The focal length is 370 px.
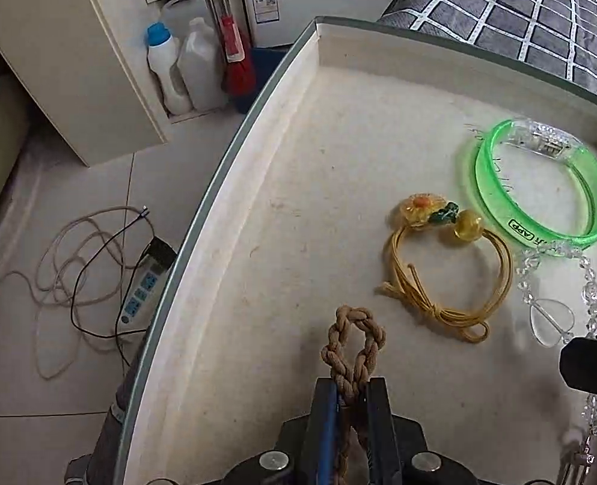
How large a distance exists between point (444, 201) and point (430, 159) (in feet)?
0.105

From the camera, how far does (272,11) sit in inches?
36.11

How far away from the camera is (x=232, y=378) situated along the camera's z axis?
137 mm

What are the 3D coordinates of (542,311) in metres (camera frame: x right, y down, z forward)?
(0.104, 0.027, 0.132)

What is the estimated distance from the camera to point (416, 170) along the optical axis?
0.552ft

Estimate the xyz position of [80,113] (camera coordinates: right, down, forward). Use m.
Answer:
(-0.565, -0.343, 0.795)

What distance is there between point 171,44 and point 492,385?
1.013 m

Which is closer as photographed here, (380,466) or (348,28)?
(380,466)

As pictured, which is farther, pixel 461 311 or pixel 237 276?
pixel 237 276

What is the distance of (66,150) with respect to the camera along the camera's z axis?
3.353ft

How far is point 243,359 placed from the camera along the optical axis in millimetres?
140

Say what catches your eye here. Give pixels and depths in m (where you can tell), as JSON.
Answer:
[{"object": "yellow cord bracelet", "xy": [437, 268]}, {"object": "green bangle", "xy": [546, 183]}, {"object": "shallow cream tray", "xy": [288, 196], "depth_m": 0.170}, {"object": "clear bead bracelet", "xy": [559, 297]}, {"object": "tan braided cord", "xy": [350, 347]}]

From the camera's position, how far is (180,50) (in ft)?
2.769

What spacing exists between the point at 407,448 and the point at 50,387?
0.940 meters

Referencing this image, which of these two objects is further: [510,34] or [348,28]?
[510,34]

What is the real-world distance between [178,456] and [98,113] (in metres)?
0.935

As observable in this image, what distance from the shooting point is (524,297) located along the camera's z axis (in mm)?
135

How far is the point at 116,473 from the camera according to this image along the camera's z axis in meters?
0.098
